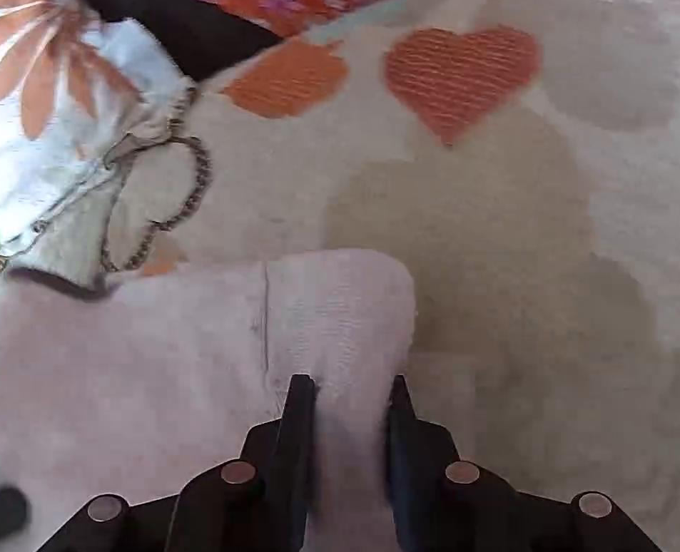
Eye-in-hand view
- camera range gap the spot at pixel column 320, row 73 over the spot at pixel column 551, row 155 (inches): 3.5
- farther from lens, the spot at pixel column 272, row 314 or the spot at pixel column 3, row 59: spot at pixel column 3, row 59
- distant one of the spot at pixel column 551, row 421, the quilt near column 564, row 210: quilt near column 564, row 210
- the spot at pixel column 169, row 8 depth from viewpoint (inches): 11.6
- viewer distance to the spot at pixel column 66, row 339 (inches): 7.4
